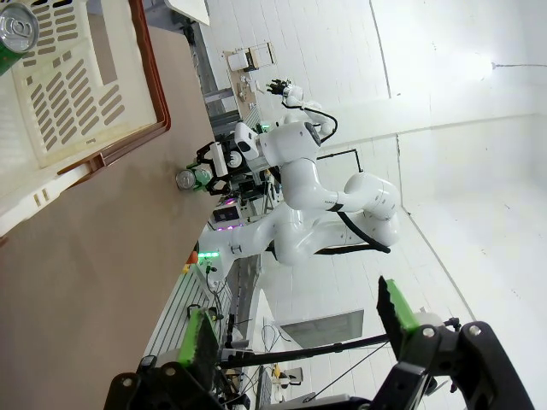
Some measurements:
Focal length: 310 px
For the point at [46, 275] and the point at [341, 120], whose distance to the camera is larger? point at [341, 120]
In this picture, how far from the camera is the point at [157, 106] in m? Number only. 0.28
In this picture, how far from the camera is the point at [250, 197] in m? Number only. 2.70
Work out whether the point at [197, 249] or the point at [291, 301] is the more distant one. point at [291, 301]
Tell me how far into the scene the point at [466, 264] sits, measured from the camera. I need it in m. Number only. 2.95
